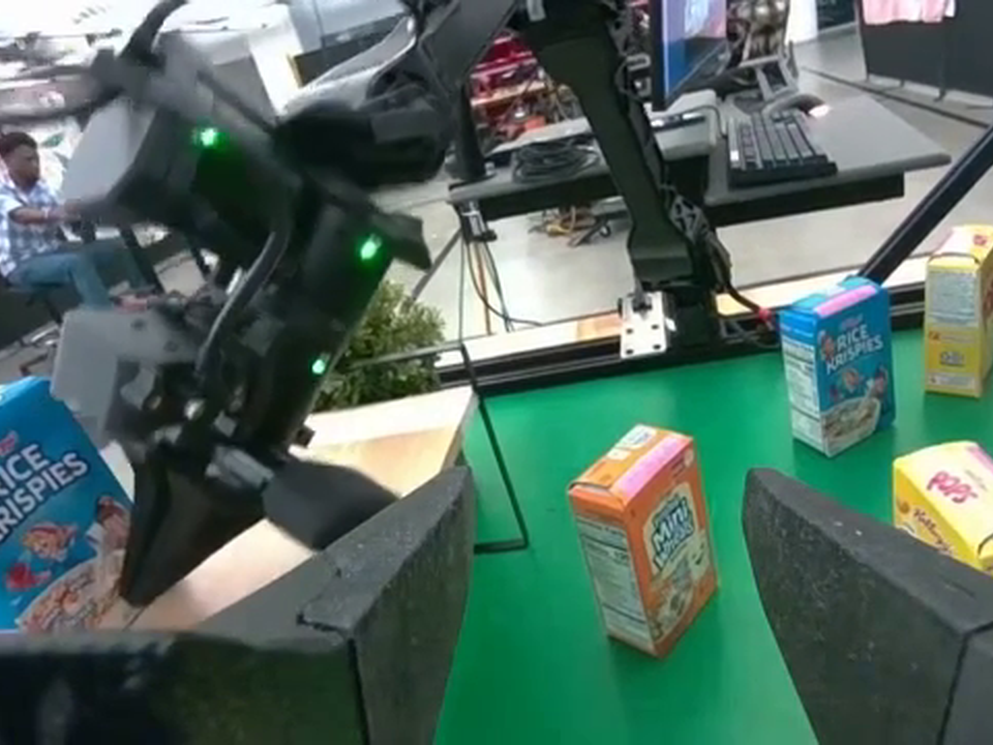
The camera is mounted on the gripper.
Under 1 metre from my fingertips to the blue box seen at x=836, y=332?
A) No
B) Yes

B

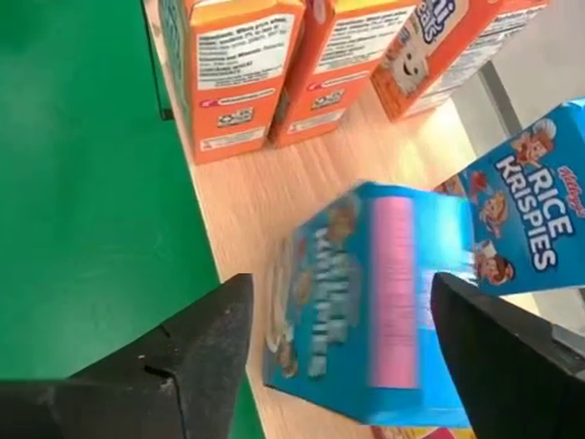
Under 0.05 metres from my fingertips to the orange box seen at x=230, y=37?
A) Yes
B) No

B

